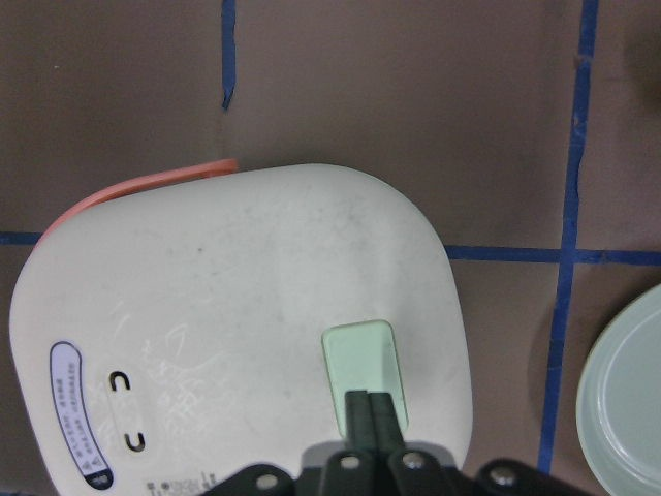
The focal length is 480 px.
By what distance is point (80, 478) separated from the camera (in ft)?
0.632

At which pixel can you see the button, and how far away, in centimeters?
(358, 357), 17.1 centimeters

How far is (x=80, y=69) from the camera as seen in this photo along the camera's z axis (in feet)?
1.159

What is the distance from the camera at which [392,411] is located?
143 millimetres

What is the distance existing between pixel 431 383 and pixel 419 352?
1.3cm

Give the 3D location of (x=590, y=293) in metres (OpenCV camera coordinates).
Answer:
(0.181, 0.035, 0.340)

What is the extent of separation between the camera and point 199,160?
35.5 centimetres

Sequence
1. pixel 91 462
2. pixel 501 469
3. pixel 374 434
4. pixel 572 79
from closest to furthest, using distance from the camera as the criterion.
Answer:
pixel 501 469, pixel 374 434, pixel 91 462, pixel 572 79

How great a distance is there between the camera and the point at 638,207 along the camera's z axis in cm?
32.7

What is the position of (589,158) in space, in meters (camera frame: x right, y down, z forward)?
(0.172, -0.059, 0.325)

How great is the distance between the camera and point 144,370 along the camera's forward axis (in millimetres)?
180

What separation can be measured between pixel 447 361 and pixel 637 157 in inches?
9.49

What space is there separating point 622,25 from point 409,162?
0.162 m

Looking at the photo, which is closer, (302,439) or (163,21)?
(302,439)

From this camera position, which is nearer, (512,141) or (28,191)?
(512,141)

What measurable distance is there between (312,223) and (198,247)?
1.68 inches

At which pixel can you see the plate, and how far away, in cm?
(625, 404), 33.9 cm

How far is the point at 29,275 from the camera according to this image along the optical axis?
18.4 cm

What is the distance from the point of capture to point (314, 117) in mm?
341
